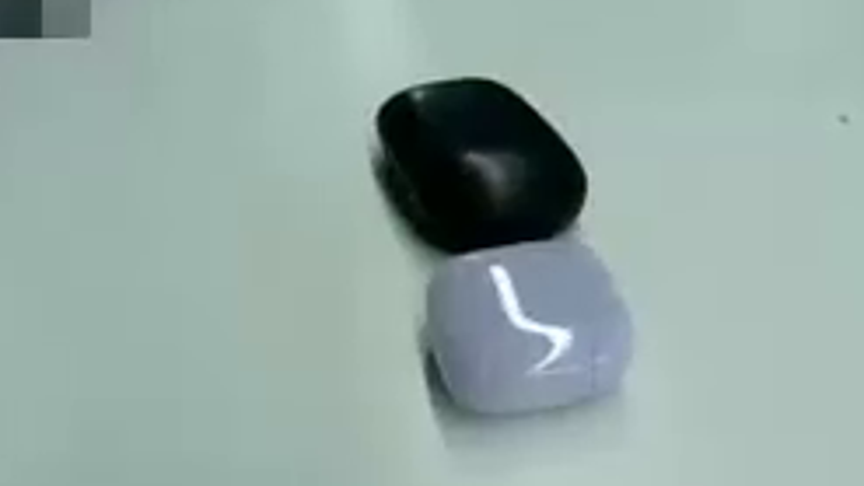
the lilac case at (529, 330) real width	0.048 m
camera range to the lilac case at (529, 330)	0.169 m
